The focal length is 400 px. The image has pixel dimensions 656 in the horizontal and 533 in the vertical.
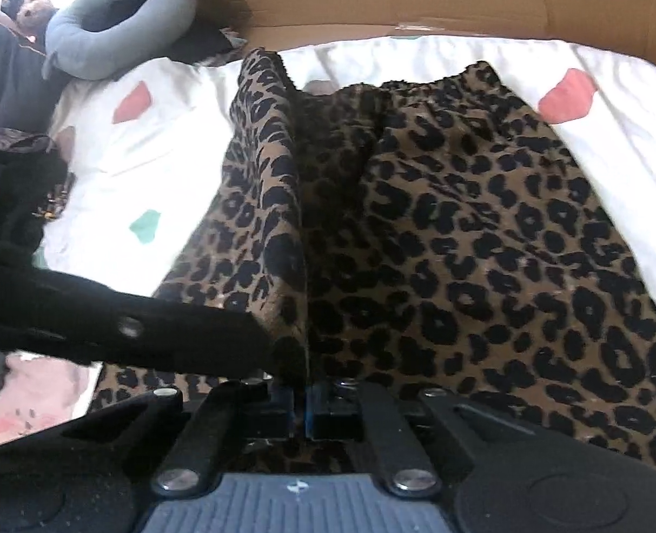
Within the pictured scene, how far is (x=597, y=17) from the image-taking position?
0.294 meters

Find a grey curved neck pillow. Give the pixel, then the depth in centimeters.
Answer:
[114, 36], 45.8 centimeters

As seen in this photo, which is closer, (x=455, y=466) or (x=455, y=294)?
(x=455, y=466)

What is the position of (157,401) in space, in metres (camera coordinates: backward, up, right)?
(-0.080, -0.030, -0.037)

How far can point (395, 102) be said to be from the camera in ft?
0.984

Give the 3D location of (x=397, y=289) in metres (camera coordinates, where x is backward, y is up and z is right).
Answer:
(-0.234, -0.013, 0.041)

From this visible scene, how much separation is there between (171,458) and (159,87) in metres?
0.530

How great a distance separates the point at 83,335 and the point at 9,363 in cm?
48.4

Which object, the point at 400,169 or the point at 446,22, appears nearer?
the point at 400,169

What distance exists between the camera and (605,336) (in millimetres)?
179

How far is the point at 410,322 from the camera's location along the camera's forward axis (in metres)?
0.223

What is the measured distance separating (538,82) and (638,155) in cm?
11.2

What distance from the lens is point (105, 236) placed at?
38.8 cm

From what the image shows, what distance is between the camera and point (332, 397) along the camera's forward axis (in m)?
0.098

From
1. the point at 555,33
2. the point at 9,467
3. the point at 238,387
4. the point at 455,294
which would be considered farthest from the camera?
the point at 555,33

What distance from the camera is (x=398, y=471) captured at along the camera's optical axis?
2.34 inches

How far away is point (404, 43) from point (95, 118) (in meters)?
0.435

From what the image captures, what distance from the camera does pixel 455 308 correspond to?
0.218m
